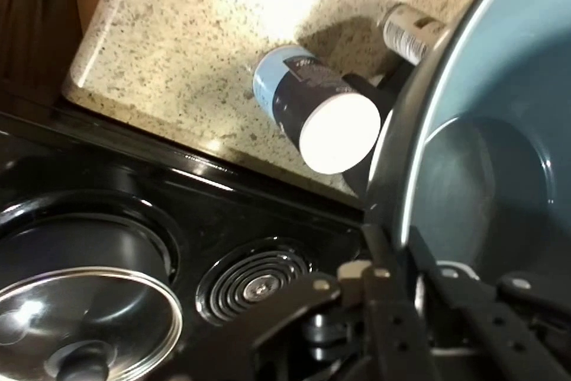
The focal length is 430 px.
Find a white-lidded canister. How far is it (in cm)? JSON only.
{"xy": [315, 106], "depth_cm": 39.7}
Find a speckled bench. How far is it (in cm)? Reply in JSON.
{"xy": [181, 83], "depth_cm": 46.4}
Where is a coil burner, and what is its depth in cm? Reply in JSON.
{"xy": [255, 284], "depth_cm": 62.0}
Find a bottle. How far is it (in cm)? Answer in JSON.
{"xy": [408, 35], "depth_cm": 48.1}
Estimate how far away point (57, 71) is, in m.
0.47
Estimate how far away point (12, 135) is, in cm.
37.5
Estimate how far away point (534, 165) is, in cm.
24.4
